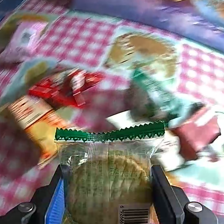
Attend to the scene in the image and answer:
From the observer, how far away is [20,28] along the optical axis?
0.294m

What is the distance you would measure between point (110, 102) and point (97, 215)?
0.191 m

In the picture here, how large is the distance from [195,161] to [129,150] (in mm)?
167

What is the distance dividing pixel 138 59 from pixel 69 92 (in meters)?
0.139

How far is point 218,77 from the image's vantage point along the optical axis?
1.009 feet

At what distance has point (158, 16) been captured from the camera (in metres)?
0.340

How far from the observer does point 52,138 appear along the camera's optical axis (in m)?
0.209

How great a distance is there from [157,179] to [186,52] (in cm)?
29.5

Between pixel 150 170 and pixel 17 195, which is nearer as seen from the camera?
pixel 150 170

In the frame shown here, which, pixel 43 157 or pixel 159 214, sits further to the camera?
pixel 43 157

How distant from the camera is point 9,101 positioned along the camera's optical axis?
266 millimetres

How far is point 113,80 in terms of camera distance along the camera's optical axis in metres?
0.291

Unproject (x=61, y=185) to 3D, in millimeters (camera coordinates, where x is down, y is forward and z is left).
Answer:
(38, 95, 26)

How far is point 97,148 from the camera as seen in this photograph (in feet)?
0.360

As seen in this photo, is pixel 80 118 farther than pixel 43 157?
Yes

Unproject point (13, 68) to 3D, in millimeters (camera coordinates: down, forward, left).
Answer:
(-74, 298, 163)

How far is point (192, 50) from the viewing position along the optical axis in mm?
335
